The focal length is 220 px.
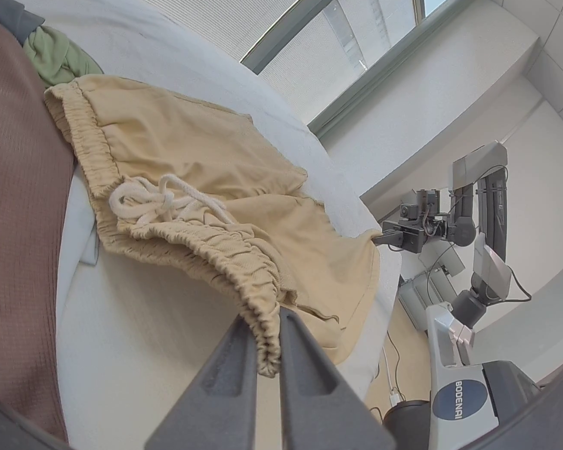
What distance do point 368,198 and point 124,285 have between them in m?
2.469

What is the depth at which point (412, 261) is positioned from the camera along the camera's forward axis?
8.262ft

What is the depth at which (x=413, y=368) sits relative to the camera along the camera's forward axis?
5.136ft

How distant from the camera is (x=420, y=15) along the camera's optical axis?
135.2 centimetres

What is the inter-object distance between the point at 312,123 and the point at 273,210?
196.7cm

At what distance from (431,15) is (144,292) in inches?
108.87

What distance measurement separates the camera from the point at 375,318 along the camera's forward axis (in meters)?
0.463

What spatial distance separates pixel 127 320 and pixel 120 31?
546 mm

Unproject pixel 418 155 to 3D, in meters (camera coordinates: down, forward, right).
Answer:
(-0.637, 1.923, 1.345)

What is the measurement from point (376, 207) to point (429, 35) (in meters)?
1.974

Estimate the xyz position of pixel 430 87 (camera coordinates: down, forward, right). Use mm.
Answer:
(-1210, 1611, 1420)

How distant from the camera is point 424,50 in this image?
1537 mm

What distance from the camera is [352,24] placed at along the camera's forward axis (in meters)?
1.269

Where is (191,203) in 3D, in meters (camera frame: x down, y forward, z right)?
(-0.014, 0.153, -0.065)

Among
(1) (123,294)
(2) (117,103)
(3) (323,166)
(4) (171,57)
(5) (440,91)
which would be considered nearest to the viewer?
(1) (123,294)

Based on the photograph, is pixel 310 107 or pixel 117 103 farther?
pixel 310 107

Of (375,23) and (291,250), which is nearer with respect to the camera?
(291,250)

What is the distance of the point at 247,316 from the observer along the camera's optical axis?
0.079 meters

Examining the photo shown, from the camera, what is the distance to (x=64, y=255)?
0.345ft

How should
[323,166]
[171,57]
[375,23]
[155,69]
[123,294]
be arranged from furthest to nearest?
1. [375,23]
2. [323,166]
3. [171,57]
4. [155,69]
5. [123,294]

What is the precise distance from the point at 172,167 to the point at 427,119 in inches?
89.32

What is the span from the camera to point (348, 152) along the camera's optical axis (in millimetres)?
2087

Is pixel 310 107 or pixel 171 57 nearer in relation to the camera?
pixel 171 57
